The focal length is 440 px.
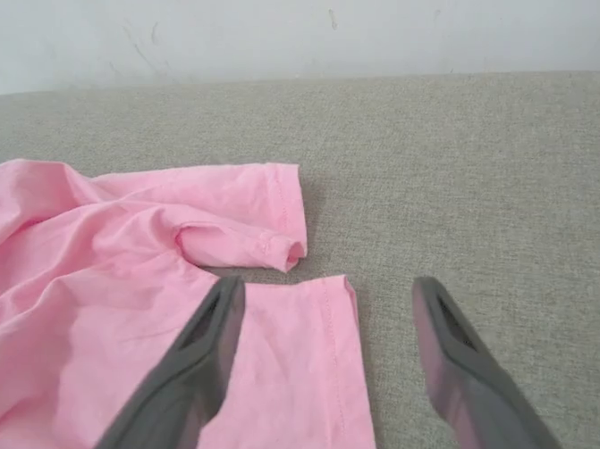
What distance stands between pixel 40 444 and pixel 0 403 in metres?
0.026

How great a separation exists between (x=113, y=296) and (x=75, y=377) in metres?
0.041

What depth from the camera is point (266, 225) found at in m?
0.240

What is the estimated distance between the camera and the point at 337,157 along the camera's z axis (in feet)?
0.943

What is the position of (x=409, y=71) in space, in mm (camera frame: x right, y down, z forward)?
(119, -168, 481)

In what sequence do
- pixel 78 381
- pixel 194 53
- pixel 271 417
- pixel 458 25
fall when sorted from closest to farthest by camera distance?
1. pixel 271 417
2. pixel 78 381
3. pixel 458 25
4. pixel 194 53

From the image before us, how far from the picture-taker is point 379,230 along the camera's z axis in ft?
0.771

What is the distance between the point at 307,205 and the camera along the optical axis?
260mm

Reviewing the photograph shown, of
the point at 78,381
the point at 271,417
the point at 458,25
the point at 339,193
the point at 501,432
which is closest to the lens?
the point at 501,432

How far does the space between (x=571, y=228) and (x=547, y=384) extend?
84mm

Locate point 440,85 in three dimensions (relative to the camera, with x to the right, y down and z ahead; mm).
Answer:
(109, -109, 341)

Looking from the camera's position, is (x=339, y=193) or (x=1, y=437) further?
(x=339, y=193)

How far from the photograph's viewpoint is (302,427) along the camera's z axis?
0.173m

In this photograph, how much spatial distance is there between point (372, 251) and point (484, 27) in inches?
12.31

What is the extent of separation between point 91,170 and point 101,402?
0.646 feet

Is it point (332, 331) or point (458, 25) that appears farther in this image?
point (458, 25)

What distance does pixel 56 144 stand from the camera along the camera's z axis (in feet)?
1.270

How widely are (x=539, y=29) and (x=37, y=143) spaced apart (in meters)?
0.469

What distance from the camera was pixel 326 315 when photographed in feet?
0.648

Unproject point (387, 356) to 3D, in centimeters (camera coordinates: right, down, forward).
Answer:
(3.7, 5.7, 18.8)

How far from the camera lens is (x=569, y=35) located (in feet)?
1.298

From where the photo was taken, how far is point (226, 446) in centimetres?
17.5

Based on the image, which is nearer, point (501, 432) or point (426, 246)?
point (501, 432)
